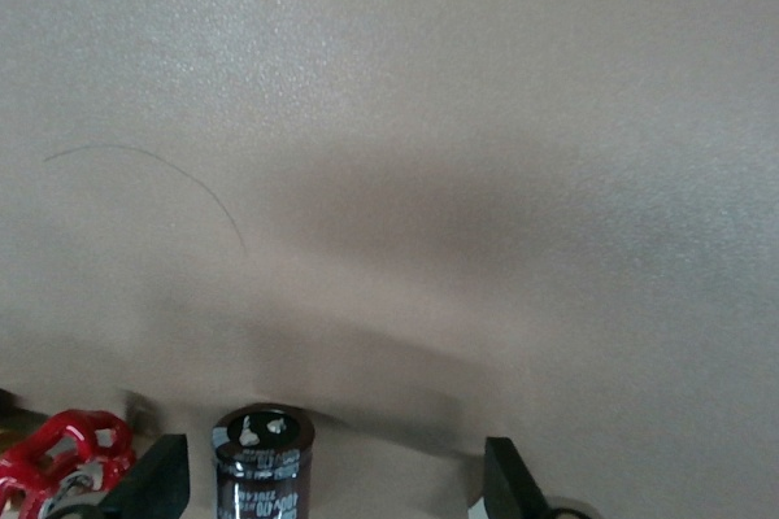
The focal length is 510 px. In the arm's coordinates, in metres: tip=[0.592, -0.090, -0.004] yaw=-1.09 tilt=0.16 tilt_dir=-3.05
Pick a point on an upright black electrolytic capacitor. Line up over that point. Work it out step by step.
Upright black electrolytic capacitor: pixel (262, 496)
Where the gripper would land: (337, 459)
Gap right in the picture ≈ -0.017 m
Gap up in the picture ≈ 0.006 m (measured in the arm's xy plane; from this camera angle, the point appears below the landing spot)
Picture right, in the arm's axes = (cos(yaw), sin(yaw)) = (cos(-1.09), sin(-1.09)) = (0.462, -0.887)
Picture up, in the arm's axes = (-sin(yaw), cos(yaw)) = (0.887, 0.462)
Move = gap right * picture right + gap up * picture up = -0.017 * (0.462, -0.887) + 0.006 * (0.887, 0.462) = (-0.003, 0.018) m
Target = tip + move = (0.592, -0.090) + (-0.003, 0.018) = (0.589, -0.072) m
Distance to move = sqrt((-0.003)^2 + 0.018^2) = 0.018 m
Already lined up (within 0.02 m)? 0.018 < 0.02, so yes
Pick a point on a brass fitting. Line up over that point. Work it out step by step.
Brass fitting: pixel (59, 457)
Where the gripper would land: (337, 459)
Gap right in the picture ≈ -0.073 m
Gap up in the picture ≈ 0.019 m
Picture right, in the arm's axes = (cos(yaw), sin(yaw)) = (cos(-1.09), sin(-1.09)) = (0.462, -0.887)
Picture up, in the arm's axes = (-sin(yaw), cos(yaw)) = (0.887, 0.462)
Move = gap right * picture right + gap up * picture up = -0.073 * (0.462, -0.887) + 0.019 * (0.887, 0.462) = (-0.017, 0.074) m
Target = tip + move = (0.592, -0.090) + (-0.017, 0.074) = (0.575, -0.016) m
Distance to move = sqrt((-0.017)^2 + 0.074^2) = 0.076 m
Already lined up (within 0.02 m)? 0.076 >= 0.02, so no
